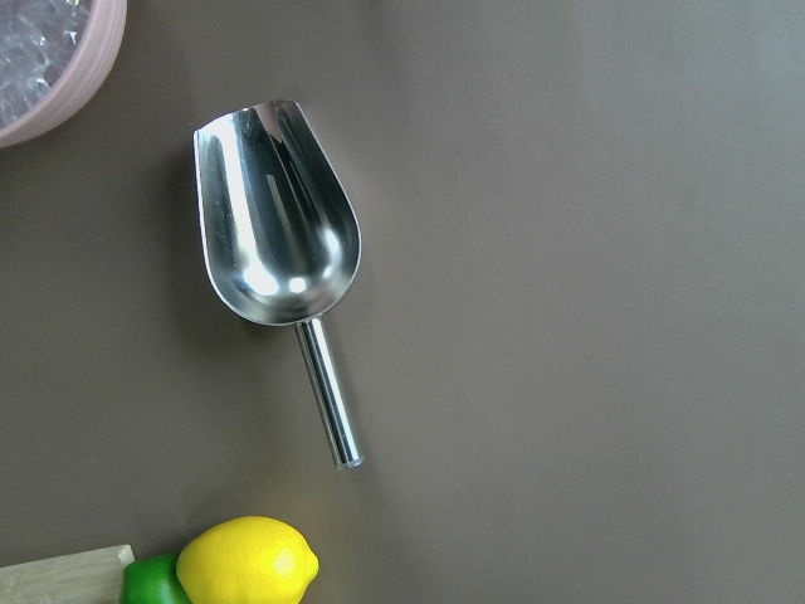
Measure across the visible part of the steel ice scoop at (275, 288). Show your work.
Physical size ~ 8.4 cm
Endpoints: (218, 296), (354, 278)
Apparent size = sqrt((354 - 218)**2 + (296 - 278)**2) = 137 px
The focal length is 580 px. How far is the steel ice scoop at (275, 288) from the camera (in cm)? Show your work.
Depth = focal length * physical size / apparent size = 580 * 8.4 / 137 = 35.6 cm
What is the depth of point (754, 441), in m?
0.420
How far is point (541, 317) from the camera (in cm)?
40.6
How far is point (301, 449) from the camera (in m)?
0.416
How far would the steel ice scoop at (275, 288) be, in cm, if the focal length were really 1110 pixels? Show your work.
Depth = focal length * physical size / apparent size = 1110 * 8.4 / 137 = 68.1 cm
